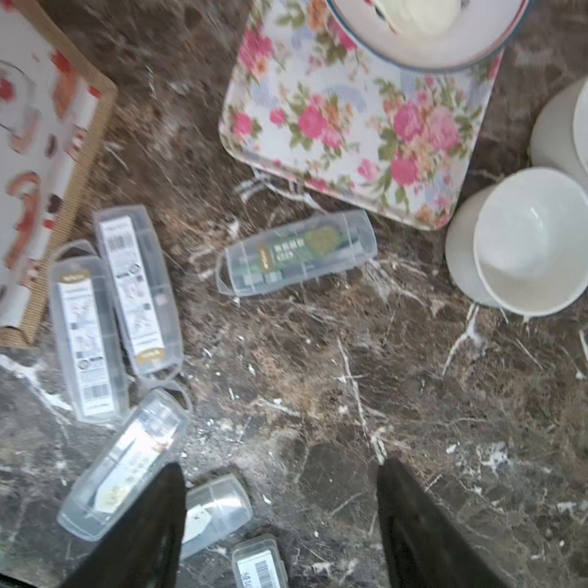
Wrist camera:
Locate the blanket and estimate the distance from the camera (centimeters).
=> The camera can't see the blanket from here.
